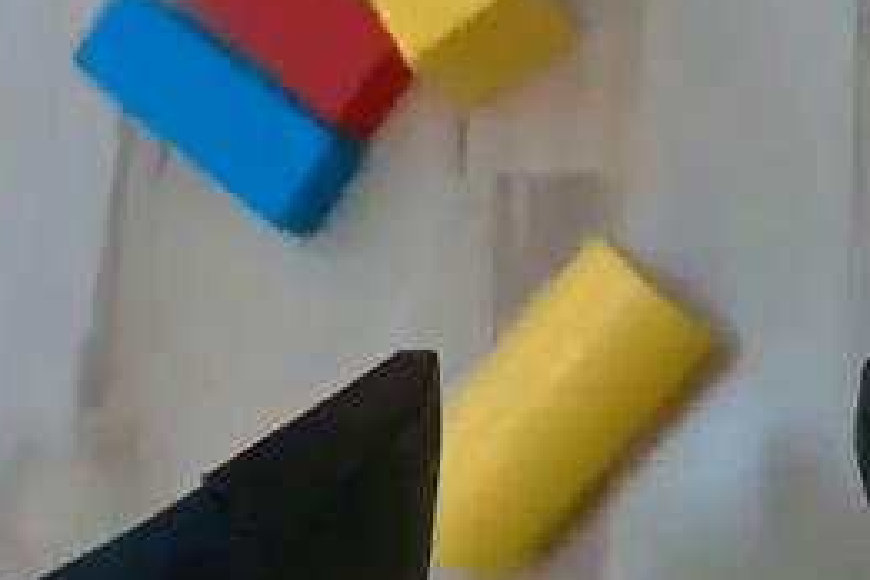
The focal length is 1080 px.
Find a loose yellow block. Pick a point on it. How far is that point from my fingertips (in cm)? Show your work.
Where the fingertips would meet: pixel (659, 405), depth ≈ 11.0 cm
Loose yellow block: pixel (551, 408), depth ≈ 19.0 cm
Forward = object depth - fingertip depth = 19.0 - 11.0 = 8.0 cm
Right of the fingertips ≈ -1.2 cm
Down from the fingertips ≈ 1.5 cm
Total distance = sqrt(forward^2 + right^2 + down^2) = sqrt(8.0^2 + (-1.2)^2 + 1.5^2) = 8.2 cm
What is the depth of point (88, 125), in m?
0.271
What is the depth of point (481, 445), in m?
0.191
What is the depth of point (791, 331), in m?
0.204
